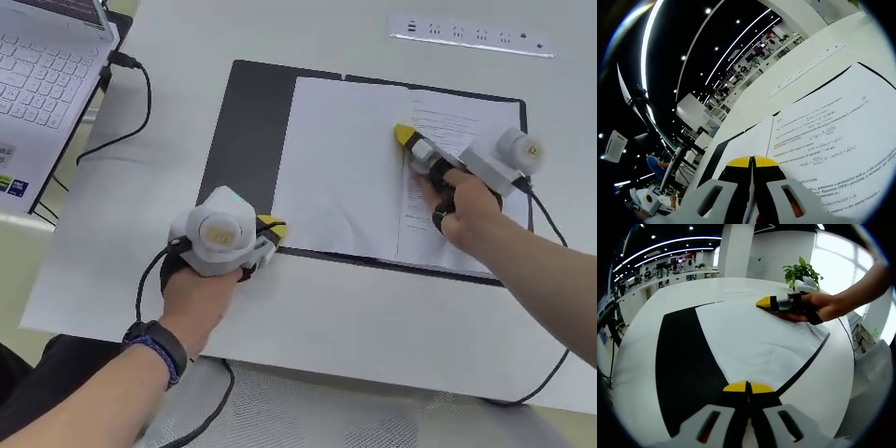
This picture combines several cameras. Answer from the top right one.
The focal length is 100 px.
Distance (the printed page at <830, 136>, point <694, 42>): 314.8 centimetres
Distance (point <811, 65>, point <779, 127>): 21.0 centimetres
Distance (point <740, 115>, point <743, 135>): 19.1 centimetres
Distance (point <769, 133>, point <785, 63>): 49.8 centimetres
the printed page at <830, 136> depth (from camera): 7.2 centimetres
